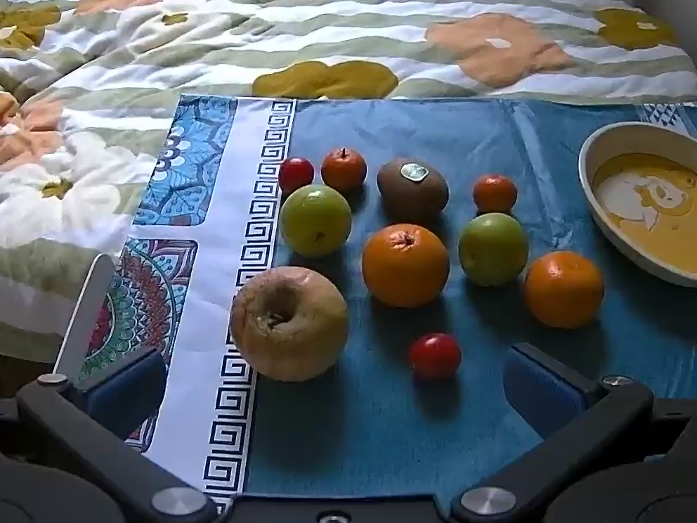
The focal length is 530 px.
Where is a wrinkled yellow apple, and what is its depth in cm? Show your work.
Location: (289, 323)
Opposite edges: (229, 320), (347, 328)
Span in pixels = √((347 - 229)² + (328 - 320)²) = 118 px
Real span ≈ 7.2 cm
Depth = focal length · real span / span in pixels = 530 · 7.2 / 118 = 32.3 cm
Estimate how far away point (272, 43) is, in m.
1.040
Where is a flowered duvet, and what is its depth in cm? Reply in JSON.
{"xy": [217, 40], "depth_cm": 105.6}
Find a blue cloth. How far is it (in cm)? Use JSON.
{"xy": [386, 441], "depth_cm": 30.9}
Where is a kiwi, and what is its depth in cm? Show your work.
Location: (412, 189)
Opposite edges: (377, 188), (448, 198)
Span in pixels = √((448 - 377)² + (198 - 188)²) = 72 px
Real span ≈ 5.9 cm
Depth = focal length · real span / span in pixels = 530 · 5.9 / 72 = 43.4 cm
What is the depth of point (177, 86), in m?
0.966
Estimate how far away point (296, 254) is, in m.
0.413
